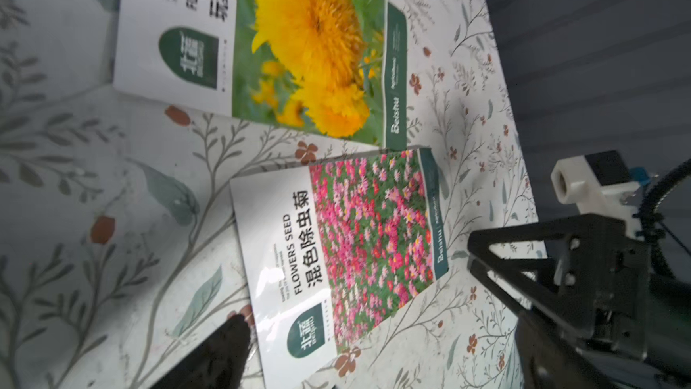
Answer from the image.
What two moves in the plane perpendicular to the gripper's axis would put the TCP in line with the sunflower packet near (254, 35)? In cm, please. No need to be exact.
7 to the left and 9 up

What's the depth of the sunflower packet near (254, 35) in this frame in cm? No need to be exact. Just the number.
14

